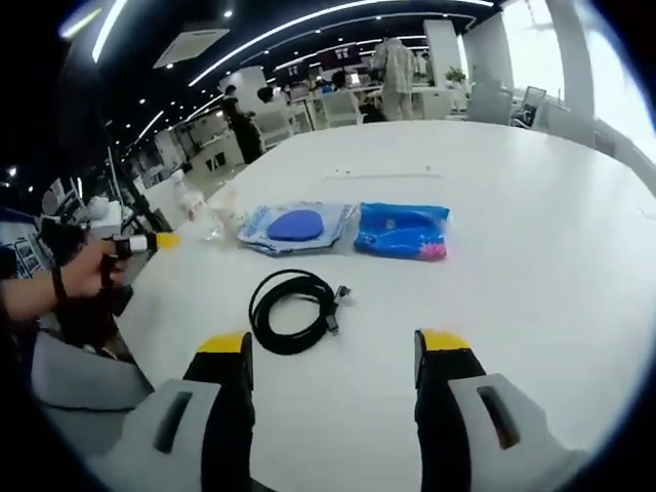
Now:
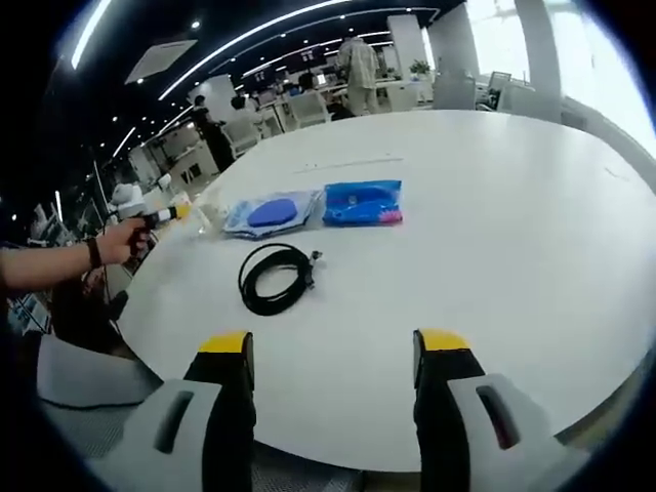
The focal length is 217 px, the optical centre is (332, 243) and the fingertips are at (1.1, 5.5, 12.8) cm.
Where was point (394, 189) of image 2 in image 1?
[439, 217]
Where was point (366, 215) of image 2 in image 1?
[405, 246]
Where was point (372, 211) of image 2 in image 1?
[412, 241]
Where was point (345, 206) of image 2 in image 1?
[382, 231]
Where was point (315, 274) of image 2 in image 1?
[339, 313]
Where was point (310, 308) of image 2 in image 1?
[330, 354]
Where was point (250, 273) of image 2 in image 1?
[263, 299]
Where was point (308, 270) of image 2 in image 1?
[331, 308]
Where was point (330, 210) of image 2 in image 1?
[363, 234]
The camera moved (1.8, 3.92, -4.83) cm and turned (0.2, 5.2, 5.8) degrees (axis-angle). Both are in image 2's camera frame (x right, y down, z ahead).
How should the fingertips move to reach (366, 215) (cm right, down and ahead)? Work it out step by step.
Match in image 1: (405, 246)
Lens distortion: small
Without the rotation = (405, 246) rotated by (-0.2, -5.2, -5.8) degrees = (384, 240)
Disparity in y = 240 − 215 = 25 px
Pixels from centre = 240 − 243 = -3 px
Depth = (focal length × move down − pixels from centre × move ahead) / disparity = (217 × 3.92 − (-3) × (-4.83)) / 25 = (850.64 − 14.49) / 25 = 836.15 / 25 = 33.4 cm
Right of the camera ≈ 5.4 cm
Down from the camera ≈ -4.3 cm
Offset = (right, down, depth) − fingertips = (5.4, -4.3, 33.4) − (1.1, 5.5, 12.8) = (4.3, -9.8, 20.6) cm
Is that point where the fingertips would close? no
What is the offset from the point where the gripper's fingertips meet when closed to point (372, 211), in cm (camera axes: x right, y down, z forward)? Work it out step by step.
Match in image 1: (412, 241)
Lens distortion: small
Without the rotation = (412, 241) rotated by (-0.2, -5.2, -5.8) degrees = (390, 235)
Disparity in y = 235 − 211 = 24 px
Pixels from centre = 235 − 243 = -8 px
Depth = (focal length × move down − pixels from centre × move ahead) / disparity = (217 × 3.92 − (-8) × (-4.83)) / 24 = (850.64 − 38.64) / 24 = 812 / 24 = 33.8 cm
Right of the camera ≈ 6.4 cm
Down from the camera ≈ -5.0 cm
Offset = (right, down, depth) − fingertips = (6.4, -5.0, 33.8) − (1.1, 5.5, 12.8) = (5.3, -10.5, 21.0) cm
Is that point where the fingertips would close? no
